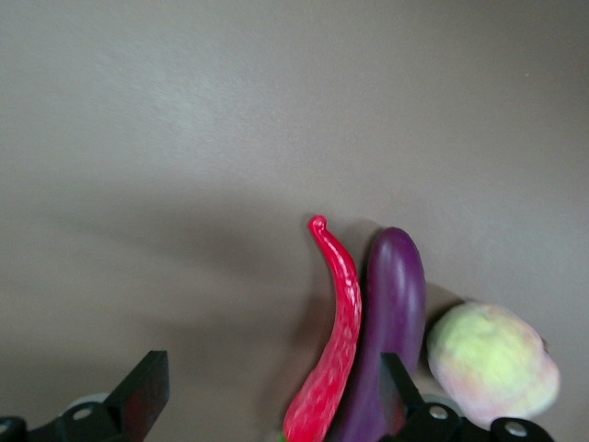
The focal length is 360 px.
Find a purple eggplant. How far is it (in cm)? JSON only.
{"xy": [393, 301], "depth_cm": 23.2}
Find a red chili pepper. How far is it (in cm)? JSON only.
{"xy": [314, 405], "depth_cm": 24.4}
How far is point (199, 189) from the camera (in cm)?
22.3
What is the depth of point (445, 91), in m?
0.245
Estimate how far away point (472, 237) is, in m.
0.269
